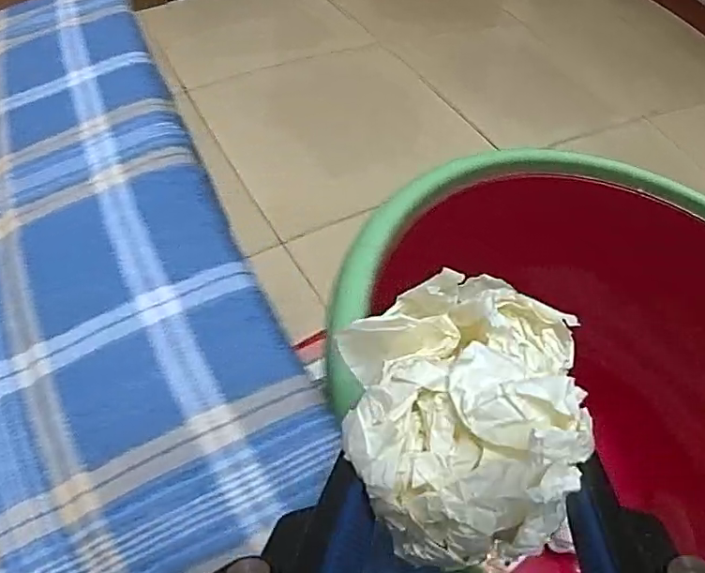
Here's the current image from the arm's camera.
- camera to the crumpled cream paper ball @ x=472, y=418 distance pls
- 9.9 centimeters.
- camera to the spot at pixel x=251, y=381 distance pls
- 16.5 centimeters.
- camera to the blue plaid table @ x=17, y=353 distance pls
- 16.4 centimeters.
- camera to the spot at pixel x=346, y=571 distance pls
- 8.6 centimeters.
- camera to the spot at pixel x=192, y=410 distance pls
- 15.9 centimeters.
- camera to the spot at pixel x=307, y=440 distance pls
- 15.6 centimeters.
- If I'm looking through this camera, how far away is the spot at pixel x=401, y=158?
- 107.8 centimeters.
